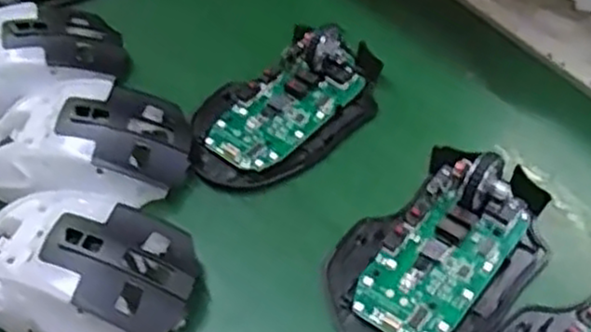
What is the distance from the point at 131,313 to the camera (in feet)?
0.974

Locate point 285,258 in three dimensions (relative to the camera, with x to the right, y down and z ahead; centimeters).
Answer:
(-0.5, 4.1, 32.4)

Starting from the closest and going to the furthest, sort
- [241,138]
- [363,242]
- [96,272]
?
[96,272] → [363,242] → [241,138]

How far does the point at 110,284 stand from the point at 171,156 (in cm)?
8.2

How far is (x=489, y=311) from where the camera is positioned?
0.995 ft

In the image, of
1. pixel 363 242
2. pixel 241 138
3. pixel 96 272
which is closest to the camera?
pixel 96 272

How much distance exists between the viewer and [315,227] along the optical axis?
335 mm

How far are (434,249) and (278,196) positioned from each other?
7.9 centimetres

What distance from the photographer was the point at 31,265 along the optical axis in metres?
0.298

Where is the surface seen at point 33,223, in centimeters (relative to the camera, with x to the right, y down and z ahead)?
(-11.4, 2.5, 31.2)

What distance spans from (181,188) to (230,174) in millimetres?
25

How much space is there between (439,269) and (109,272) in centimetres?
13.9

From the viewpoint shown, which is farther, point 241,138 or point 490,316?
point 241,138

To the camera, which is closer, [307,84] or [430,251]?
[430,251]

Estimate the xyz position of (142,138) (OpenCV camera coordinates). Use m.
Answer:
(-0.074, -0.013, 0.351)

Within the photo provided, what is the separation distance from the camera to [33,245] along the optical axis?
307 mm

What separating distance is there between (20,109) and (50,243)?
9.6cm

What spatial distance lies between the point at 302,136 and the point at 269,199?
0.040m

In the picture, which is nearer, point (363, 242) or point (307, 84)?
point (363, 242)

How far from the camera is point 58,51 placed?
1.280 feet

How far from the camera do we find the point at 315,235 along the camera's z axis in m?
0.332

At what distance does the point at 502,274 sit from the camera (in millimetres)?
315

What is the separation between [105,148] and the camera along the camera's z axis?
1.118 ft
